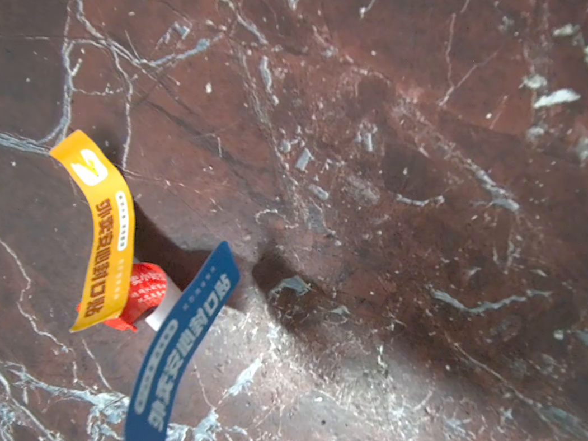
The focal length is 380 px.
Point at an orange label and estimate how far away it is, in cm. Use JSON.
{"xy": [104, 187], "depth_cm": 15.5}
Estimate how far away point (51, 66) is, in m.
0.154
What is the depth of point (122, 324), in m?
0.154
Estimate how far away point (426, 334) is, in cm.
13.5
